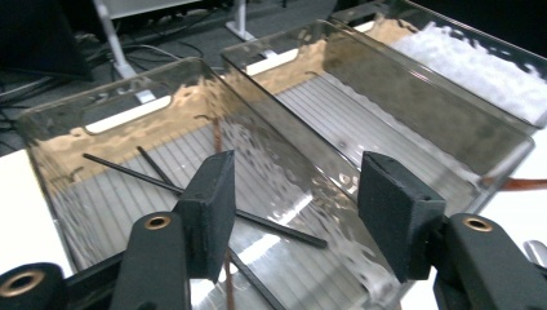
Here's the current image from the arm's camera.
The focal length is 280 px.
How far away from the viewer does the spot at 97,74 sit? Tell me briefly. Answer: 141.3cm.
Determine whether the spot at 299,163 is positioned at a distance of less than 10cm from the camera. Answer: nope
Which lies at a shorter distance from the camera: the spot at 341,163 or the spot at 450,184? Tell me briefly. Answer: Should be the spot at 341,163.
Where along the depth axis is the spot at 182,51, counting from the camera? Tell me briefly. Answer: Roughly 159.5cm.
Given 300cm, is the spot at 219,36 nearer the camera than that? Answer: yep
